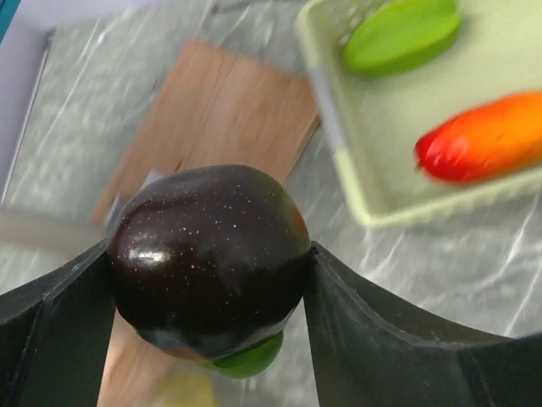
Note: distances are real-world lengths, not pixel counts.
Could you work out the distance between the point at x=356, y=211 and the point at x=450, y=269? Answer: approx. 103 mm
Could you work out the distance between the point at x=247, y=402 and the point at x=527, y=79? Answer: approx. 371 mm
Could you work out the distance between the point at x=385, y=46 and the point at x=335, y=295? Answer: approx. 321 mm
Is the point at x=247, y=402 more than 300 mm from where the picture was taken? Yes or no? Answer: yes
